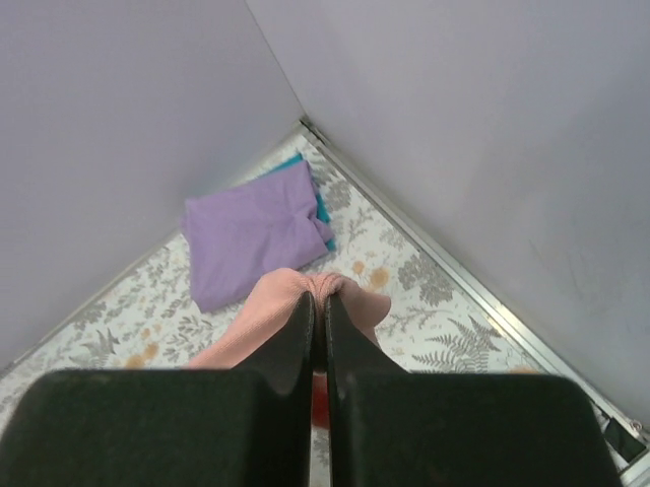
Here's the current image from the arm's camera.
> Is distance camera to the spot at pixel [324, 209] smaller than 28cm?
nope
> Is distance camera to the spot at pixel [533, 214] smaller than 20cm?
nope
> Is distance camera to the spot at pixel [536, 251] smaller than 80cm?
yep
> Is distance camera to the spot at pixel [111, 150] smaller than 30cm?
nope
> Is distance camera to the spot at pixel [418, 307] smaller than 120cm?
yep
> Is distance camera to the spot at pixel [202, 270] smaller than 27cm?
nope
